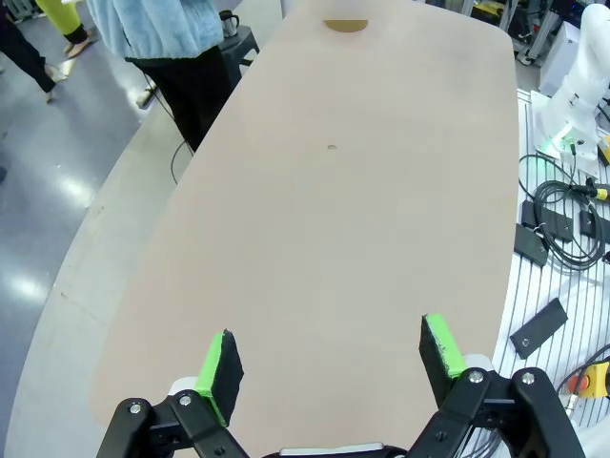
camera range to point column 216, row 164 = 23.7 in
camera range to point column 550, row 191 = 27.1 in
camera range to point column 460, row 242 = 20.5 in
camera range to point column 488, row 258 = 20.0 in
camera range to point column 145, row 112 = 72.7 in
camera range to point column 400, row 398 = 17.3 in
